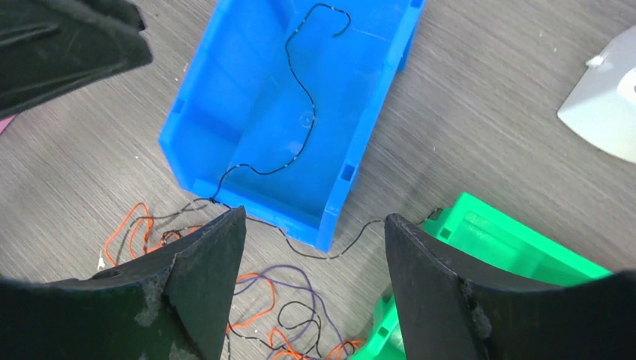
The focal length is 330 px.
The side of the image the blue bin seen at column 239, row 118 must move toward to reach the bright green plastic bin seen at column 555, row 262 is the right.
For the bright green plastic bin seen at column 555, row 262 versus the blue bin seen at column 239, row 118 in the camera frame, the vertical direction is down.
